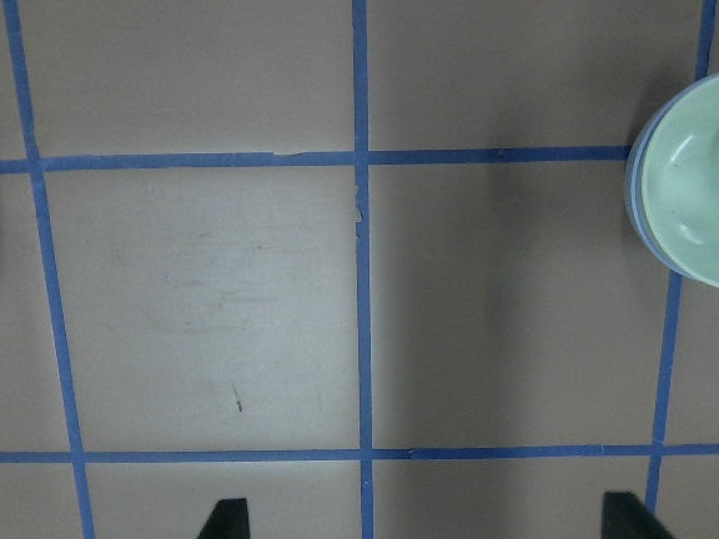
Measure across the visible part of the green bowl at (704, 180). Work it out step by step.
Physical size ≈ 12.3 cm
Opposite edges: (702, 80), (702, 281)
Size in pixels = 281 - 80 = 201 px
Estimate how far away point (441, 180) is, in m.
0.428
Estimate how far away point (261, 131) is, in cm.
42.0
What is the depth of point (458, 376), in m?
0.465
